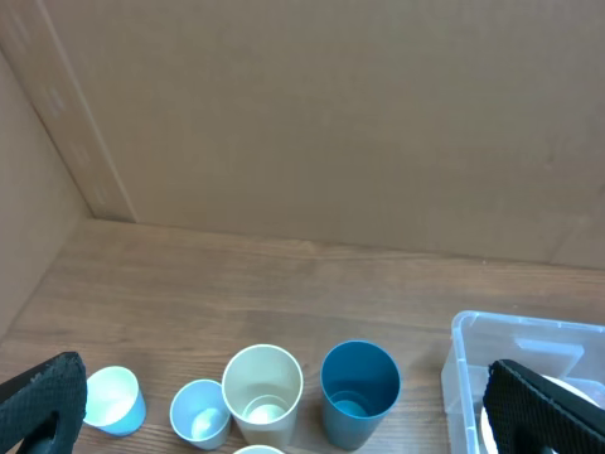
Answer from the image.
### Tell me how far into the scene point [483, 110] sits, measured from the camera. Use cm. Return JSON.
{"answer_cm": 57.0}

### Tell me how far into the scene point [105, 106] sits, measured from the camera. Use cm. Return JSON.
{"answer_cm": 64.5}

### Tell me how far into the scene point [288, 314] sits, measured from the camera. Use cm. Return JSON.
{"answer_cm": 70.6}

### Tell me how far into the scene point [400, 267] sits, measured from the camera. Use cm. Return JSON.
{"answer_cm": 77.5}

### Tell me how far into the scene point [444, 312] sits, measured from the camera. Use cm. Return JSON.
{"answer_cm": 71.2}

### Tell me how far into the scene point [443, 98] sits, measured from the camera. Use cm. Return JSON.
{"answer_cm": 56.6}

